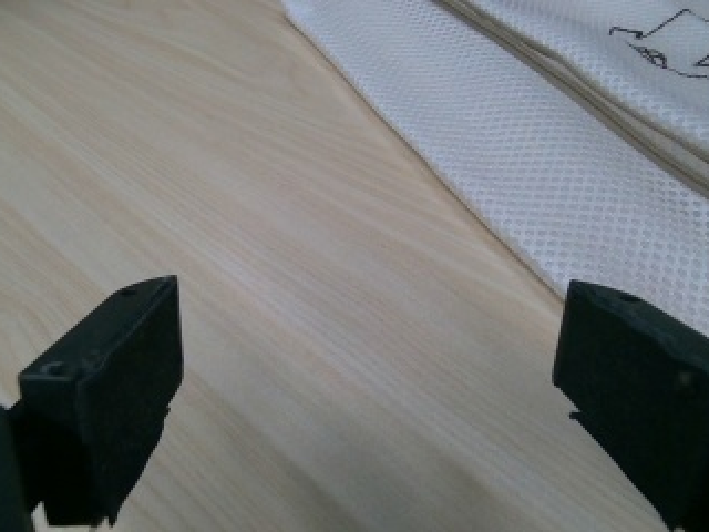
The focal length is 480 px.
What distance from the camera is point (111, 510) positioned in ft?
0.21

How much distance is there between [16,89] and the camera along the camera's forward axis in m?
0.22

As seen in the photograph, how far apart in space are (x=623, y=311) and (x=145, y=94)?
221mm

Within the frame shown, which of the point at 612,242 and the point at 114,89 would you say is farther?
the point at 114,89

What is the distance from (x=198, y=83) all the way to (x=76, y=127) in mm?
60

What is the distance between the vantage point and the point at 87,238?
0.552ft

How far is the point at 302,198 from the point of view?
18.4 centimetres

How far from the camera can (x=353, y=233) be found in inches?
6.86

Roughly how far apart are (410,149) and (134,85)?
0.456ft

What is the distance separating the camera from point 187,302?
0.15 metres

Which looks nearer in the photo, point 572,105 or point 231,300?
point 231,300

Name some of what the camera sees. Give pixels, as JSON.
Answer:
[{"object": "mesh bag", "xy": [630, 167]}]

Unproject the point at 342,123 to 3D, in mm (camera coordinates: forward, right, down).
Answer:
(213, -6, -63)

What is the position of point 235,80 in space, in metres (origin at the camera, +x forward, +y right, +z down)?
(0.231, -0.058, -0.090)

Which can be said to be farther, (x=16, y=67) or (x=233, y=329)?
(x=16, y=67)

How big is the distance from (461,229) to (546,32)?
0.11m

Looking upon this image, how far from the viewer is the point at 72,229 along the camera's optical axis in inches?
6.70

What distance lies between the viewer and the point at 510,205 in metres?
0.18
